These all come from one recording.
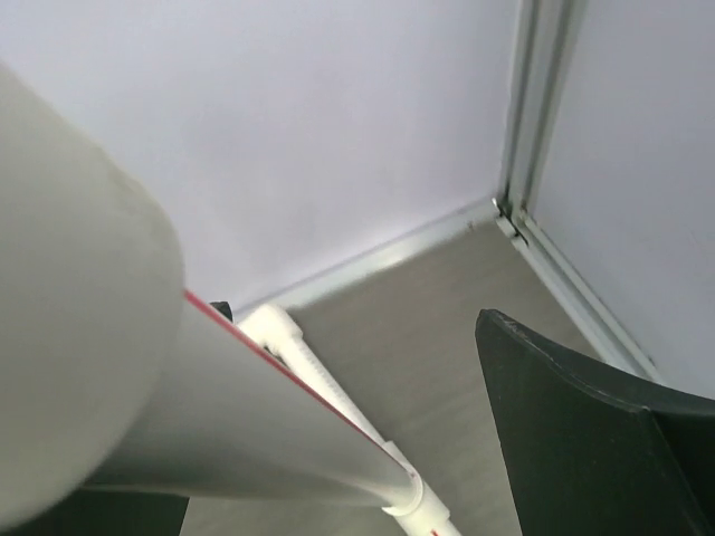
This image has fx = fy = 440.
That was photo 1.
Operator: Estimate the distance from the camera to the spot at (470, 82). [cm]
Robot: 35.3
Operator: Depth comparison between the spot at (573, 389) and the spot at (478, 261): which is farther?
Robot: spot at (478, 261)
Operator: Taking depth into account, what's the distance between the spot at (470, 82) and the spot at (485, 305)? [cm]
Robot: 19.4
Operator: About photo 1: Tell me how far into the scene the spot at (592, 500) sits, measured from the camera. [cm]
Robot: 7.6
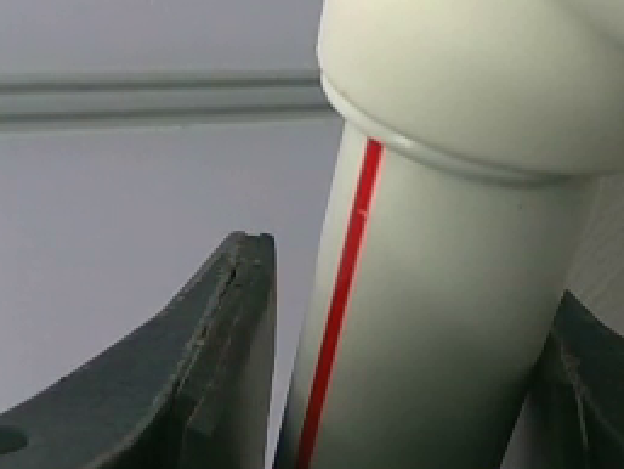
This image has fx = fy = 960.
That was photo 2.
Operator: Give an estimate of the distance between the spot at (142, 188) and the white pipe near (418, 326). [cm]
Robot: 60.1
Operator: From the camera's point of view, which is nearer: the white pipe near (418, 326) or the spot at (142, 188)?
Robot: white pipe near (418, 326)
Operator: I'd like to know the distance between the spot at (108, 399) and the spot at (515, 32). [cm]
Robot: 4.8
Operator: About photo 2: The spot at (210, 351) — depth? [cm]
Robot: 9.8
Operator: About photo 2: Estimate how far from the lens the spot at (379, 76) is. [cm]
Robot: 8.4
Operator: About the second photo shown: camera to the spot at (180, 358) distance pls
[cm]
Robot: 9.6
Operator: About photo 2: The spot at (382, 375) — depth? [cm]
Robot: 10.0
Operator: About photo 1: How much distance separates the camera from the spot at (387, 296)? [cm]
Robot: 43.0
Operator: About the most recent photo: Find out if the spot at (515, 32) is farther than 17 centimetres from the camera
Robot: no
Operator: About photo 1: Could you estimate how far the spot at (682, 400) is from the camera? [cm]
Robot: 7.1
